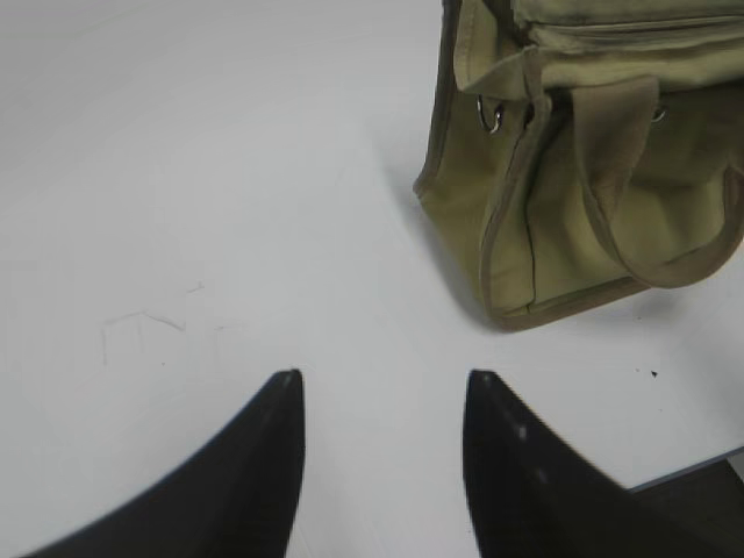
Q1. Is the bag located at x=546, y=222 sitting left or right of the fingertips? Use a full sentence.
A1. Horizontally, the bag located at x=546, y=222 is offset from the gripper to the right.

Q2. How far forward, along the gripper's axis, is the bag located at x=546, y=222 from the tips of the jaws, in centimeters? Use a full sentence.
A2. Looking down the gripper's axis, the fingertips are behind the bag located at x=546, y=222 by 26.6 centimeters.

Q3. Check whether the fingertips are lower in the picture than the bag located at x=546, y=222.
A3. Yes.

